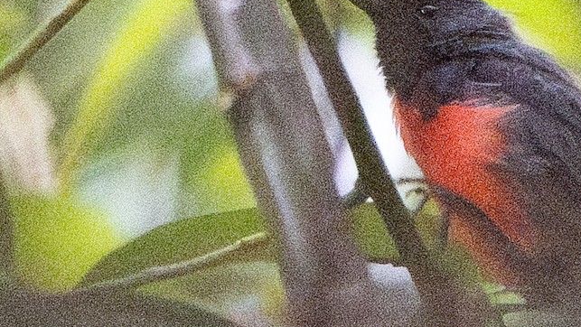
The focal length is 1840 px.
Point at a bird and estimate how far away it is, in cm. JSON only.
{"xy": [552, 215], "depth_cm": 40.3}
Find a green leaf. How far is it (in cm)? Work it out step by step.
Position in the image: (221, 244)
Endpoints: (87, 272), (384, 228)
Apparent span = √((384 - 87)² + (272 - 228)²) = 300 px
Actual span ≈ 5.4 cm
Depth = focal length · actual span / apparent span = 1840 · 5.4 / 300 = 33.1 cm
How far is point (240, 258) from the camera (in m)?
0.325
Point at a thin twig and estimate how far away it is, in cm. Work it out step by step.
Position in the image: (182, 266)
Endpoints: (74, 291), (267, 241)
Apparent span = √((267 - 74)² + (291 - 241)²) = 199 px
Actual span ≈ 3.5 cm
Depth = focal length · actual span / apparent span = 1840 · 3.5 / 199 = 32.4 cm
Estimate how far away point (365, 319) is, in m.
0.266
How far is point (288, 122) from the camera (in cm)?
27.6
